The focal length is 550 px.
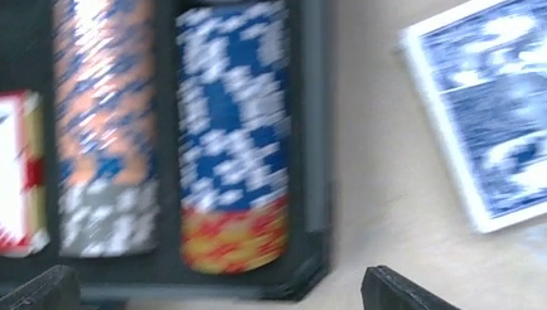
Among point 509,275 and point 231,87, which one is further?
point 509,275

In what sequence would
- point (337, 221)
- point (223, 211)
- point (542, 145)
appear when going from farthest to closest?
point (337, 221) → point (542, 145) → point (223, 211)

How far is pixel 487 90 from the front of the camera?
0.229 m

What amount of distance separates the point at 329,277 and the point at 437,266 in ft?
0.156

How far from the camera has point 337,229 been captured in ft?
0.828

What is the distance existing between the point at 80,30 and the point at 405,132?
143 millimetres

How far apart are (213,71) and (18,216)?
0.101m

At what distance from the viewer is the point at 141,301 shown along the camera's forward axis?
26.7 centimetres

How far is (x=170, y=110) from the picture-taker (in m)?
0.216

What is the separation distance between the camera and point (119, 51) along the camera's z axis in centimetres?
21.1

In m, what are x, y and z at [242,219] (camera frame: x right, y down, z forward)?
(-0.012, 0.024, 0.196)

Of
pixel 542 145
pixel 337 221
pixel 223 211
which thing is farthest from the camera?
pixel 337 221

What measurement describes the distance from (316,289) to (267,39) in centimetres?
11.5

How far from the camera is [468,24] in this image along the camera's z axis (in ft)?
0.765

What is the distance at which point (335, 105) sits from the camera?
259mm

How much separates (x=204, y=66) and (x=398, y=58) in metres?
0.096

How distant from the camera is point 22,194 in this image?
0.717 feet

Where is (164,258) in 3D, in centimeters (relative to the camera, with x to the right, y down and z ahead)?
(-4.3, 4.1, 21.1)

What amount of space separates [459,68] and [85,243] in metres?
0.164

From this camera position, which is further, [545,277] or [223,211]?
[545,277]

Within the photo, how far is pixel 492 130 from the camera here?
0.227 meters

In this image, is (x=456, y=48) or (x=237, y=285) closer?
(x=237, y=285)

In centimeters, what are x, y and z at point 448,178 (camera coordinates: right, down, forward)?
(7.5, 1.1, 24.6)
